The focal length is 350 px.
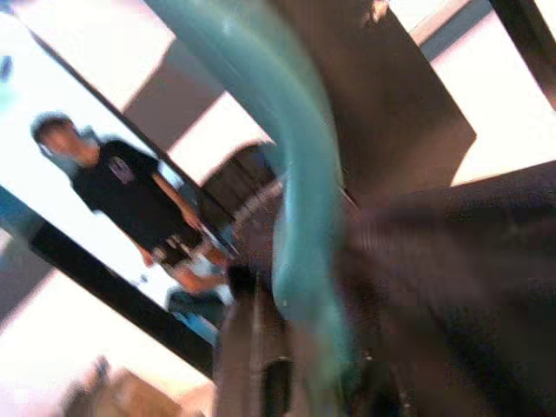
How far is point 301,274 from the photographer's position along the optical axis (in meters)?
0.069

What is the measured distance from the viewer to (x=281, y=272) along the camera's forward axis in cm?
7.0

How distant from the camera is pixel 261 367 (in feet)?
0.217

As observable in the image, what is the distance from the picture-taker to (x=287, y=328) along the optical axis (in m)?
0.069

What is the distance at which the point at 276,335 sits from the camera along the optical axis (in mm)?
69

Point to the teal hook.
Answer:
[291,174]

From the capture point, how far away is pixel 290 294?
69mm

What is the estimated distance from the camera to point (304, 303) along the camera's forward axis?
6.8 cm

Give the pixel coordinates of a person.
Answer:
(131, 204)

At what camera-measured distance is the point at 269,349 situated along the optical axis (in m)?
0.067
